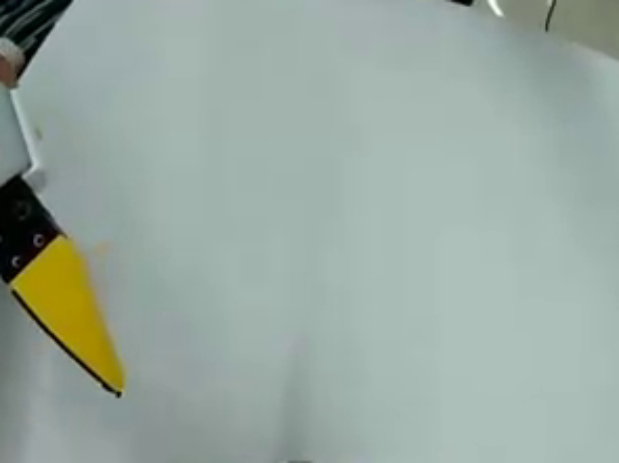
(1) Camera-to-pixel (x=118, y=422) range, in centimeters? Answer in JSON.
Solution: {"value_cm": 18}
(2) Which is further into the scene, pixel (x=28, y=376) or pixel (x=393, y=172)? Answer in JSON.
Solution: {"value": "pixel (x=393, y=172)"}
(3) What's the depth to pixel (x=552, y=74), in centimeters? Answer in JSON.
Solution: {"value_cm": 36}
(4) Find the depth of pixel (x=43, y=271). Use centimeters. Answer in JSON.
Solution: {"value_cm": 11}
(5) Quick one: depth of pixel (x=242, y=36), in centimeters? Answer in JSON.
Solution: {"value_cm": 32}
